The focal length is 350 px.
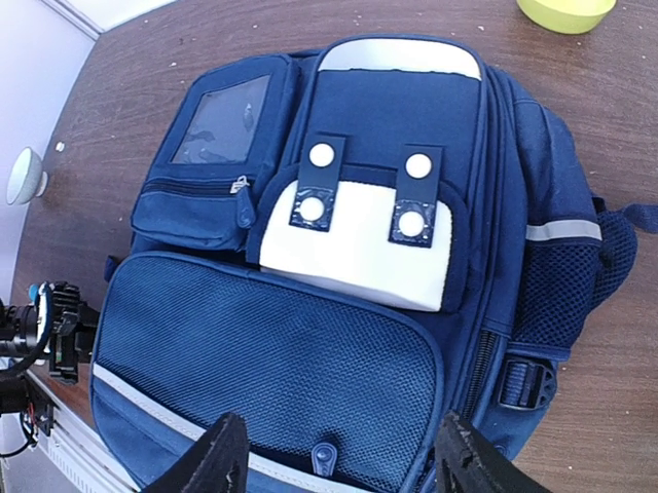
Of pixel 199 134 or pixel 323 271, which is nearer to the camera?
pixel 323 271

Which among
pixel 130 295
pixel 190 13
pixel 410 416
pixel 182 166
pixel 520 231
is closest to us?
pixel 410 416

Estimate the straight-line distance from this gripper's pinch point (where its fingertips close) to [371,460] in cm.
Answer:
9.0

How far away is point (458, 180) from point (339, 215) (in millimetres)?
72

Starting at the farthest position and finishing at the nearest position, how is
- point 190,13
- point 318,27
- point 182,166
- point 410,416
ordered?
1. point 190,13
2. point 318,27
3. point 182,166
4. point 410,416

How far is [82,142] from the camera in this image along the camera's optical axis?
0.474 metres

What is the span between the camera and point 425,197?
0.190 m

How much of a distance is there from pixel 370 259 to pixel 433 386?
7.7cm

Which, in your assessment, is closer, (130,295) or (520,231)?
(520,231)

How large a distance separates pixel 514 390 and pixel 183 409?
0.199 meters

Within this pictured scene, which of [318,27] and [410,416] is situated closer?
[410,416]

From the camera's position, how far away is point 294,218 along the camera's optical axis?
0.207 metres

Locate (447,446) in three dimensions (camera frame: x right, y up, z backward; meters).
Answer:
(0.031, -0.055, -0.081)

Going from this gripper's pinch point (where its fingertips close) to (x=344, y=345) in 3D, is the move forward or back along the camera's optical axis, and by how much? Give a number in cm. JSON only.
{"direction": "forward", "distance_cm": 8.6}

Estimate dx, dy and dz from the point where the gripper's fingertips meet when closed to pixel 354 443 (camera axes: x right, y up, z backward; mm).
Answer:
(9, -50, -71)

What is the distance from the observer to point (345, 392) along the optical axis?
172 millimetres

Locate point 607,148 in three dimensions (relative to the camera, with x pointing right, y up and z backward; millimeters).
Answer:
(240, 84, -233)

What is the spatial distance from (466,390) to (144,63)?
2.010 feet

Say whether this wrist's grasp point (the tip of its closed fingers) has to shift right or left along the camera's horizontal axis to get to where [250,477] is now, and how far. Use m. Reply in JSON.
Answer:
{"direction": "left", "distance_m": 0.048}

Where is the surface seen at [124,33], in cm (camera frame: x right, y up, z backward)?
(-42.2, 42.6, -52.6)

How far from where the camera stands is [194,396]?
187 mm

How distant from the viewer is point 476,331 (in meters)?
0.186

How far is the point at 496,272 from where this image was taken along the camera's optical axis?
0.627 feet

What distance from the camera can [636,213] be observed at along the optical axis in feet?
0.676

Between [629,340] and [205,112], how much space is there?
402mm

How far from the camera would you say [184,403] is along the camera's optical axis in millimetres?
186

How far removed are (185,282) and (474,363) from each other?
0.183 m
